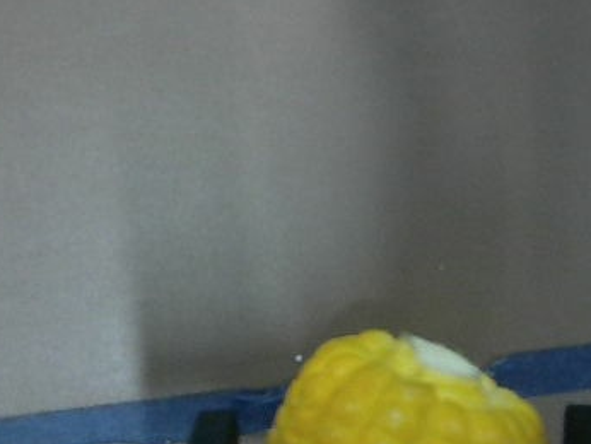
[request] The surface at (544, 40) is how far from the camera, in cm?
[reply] 16.6
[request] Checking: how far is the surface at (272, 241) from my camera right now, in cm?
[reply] 17.0
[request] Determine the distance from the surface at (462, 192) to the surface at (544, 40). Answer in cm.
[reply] 3.7
